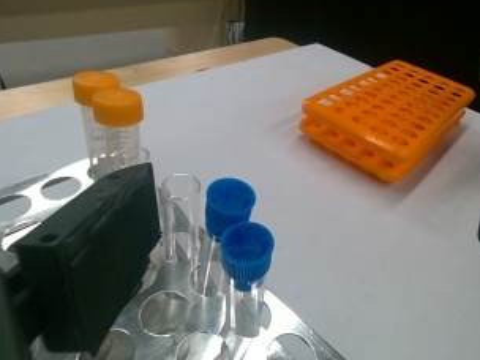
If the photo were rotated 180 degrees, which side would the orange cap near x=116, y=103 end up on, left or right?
right
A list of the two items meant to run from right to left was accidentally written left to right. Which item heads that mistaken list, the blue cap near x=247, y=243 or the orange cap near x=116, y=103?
the orange cap
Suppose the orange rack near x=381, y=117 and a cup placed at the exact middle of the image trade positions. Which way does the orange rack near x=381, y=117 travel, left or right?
left
